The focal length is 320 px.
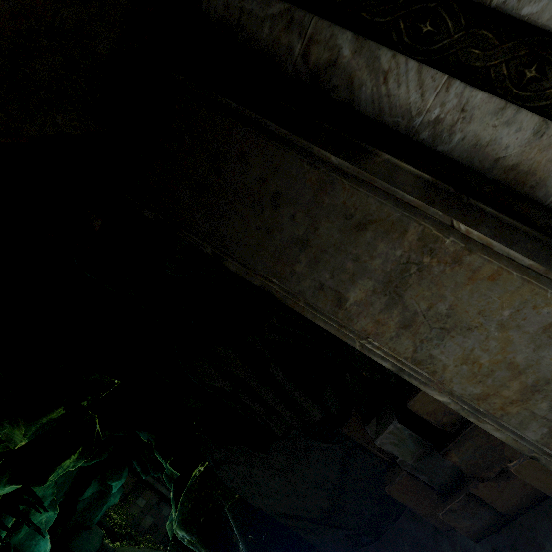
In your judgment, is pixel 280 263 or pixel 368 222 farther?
pixel 280 263

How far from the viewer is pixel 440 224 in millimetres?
1029

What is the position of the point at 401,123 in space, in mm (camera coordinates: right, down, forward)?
(426, -516, 1035)

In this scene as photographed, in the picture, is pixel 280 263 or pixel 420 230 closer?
pixel 420 230

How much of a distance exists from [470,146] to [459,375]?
79 centimetres

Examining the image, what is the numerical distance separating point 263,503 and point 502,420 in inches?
186

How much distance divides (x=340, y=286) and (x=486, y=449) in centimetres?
199

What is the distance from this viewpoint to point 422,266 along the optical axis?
1.04m

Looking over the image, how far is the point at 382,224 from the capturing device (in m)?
1.05

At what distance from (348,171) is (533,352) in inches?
33.5

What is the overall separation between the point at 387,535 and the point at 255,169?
472cm

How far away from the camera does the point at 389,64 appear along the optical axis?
99 centimetres

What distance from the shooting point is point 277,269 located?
127 centimetres

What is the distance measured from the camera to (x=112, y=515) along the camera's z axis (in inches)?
1106

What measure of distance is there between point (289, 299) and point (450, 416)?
1.72 m

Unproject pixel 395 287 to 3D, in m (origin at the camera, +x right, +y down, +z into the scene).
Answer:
(0.43, 0.04, 1.11)

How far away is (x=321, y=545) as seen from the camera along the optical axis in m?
4.74

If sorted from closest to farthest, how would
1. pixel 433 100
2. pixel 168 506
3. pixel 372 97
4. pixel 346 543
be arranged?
pixel 433 100
pixel 372 97
pixel 346 543
pixel 168 506

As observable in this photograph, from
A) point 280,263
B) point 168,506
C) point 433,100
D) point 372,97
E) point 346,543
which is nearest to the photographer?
point 433,100

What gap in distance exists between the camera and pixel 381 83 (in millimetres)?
1018

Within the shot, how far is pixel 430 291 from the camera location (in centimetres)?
106

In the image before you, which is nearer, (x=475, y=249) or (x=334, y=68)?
(x=475, y=249)

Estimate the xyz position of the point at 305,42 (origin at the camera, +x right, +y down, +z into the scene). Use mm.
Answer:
(107, -809, 1066)
